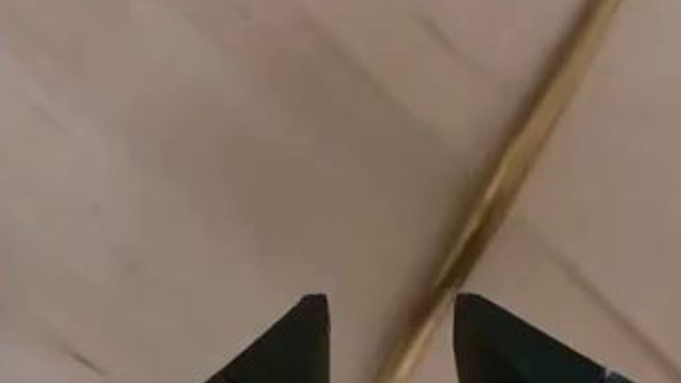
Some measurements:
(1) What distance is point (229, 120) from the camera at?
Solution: 12.3 centimetres
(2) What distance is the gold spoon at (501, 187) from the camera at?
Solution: 12.5 centimetres
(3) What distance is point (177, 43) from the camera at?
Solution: 12.1 centimetres
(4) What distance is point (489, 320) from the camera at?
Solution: 9.4 centimetres
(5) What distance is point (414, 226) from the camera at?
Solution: 12.6 centimetres
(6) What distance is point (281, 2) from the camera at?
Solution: 11.9 centimetres
